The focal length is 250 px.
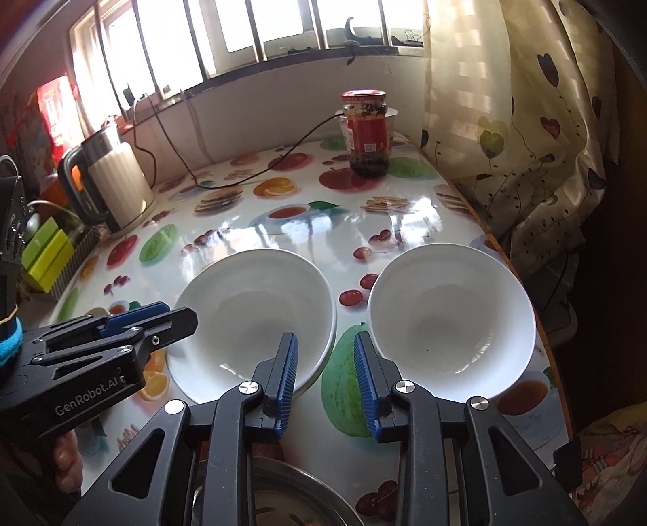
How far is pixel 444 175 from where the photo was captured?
0.355 meters

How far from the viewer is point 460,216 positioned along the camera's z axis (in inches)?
10.65

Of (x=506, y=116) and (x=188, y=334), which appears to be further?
(x=506, y=116)

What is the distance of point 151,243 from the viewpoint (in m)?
0.351

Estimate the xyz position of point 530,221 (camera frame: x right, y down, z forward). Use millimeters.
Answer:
(374, -96, 325)

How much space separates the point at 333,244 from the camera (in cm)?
27.3

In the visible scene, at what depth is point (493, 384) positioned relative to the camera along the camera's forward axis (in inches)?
4.09

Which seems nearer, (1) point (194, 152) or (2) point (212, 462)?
(2) point (212, 462)

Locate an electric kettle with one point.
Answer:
[113,182]

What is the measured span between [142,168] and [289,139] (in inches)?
16.98

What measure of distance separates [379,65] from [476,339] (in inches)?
22.01

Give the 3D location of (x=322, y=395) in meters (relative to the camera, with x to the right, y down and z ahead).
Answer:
(0.000, 0.088, 0.168)

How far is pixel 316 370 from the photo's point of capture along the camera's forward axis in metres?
0.117

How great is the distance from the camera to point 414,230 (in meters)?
0.269

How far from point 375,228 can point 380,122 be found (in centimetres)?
16.8

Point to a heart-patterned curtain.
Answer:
[521,134]

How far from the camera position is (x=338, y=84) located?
1.407ft

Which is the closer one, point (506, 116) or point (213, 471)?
point (213, 471)

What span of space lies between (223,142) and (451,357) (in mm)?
636

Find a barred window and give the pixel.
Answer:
(242, 28)

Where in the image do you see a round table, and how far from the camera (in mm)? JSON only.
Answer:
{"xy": [412, 211], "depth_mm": 292}
